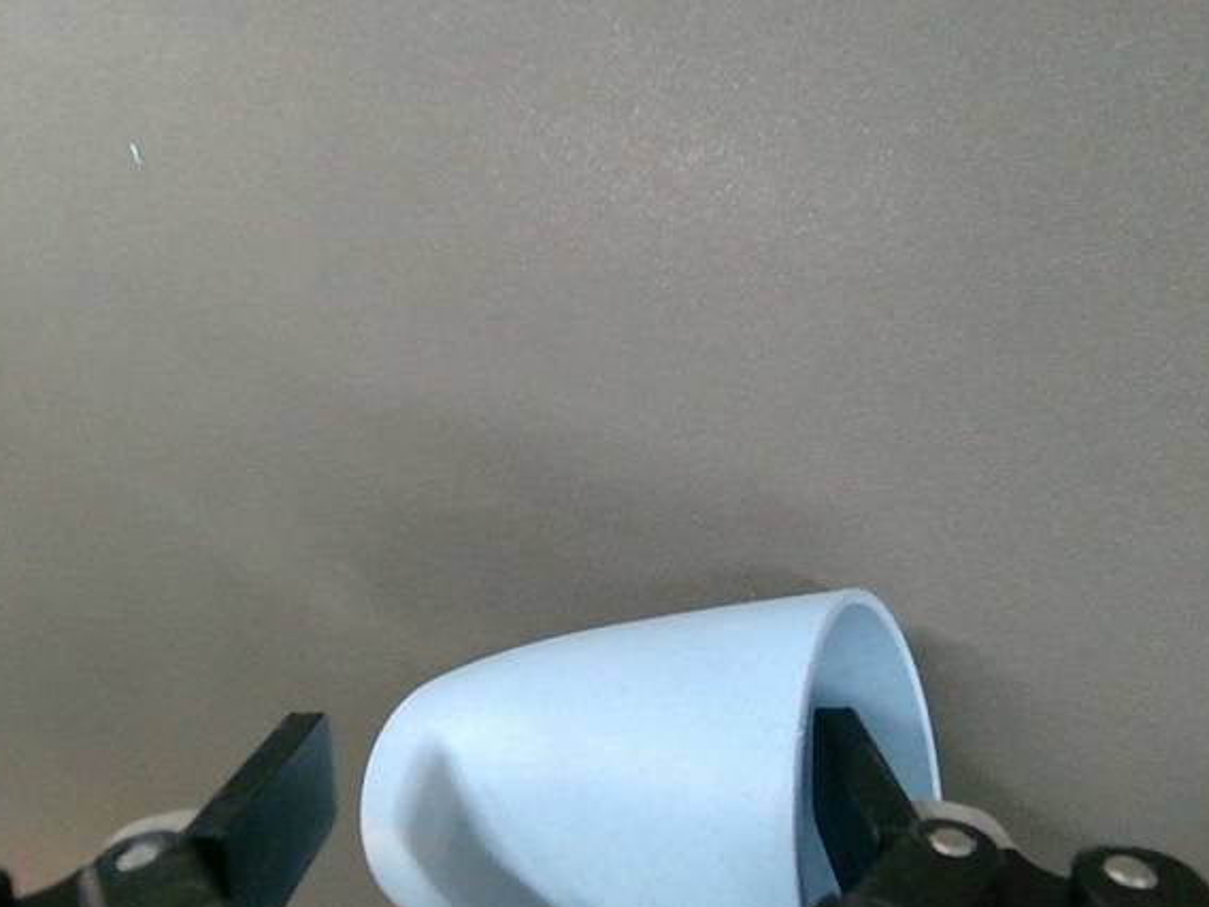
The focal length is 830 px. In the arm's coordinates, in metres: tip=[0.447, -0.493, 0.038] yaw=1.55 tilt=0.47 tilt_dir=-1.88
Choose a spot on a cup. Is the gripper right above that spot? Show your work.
Cup: pixel (622, 784)
Spot straight below the gripper: (576, 764)
Error right in the picture ≈ 0.023 m
Error up in the picture ≈ 0.007 m, after correcting for the viewing angle (in raw pixels, the point is below the landing spot)
Picture right, in the arm's axes = (cos(yaw), sin(yaw)) = (cos(1.55), sin(1.55)) = (0.021, 1.000)
Picture up, in the arm's axes = (-sin(yaw), cos(yaw)) = (-1.000, 0.021)
Move = error right · picture right + error up · picture up = 0.023 · (0.021, 1.000) + 0.007 · (-1.000, 0.021) = (-0.007, 0.023) m
New position = tip + move = (0.447, -0.493) + (-0.007, 0.023) = (0.440, -0.470) m
Length of the move = √((-0.007)² + 0.023²) = 0.024 m
Lined up (within 0.02 m)? 0.024 ≥ 0.02, so no
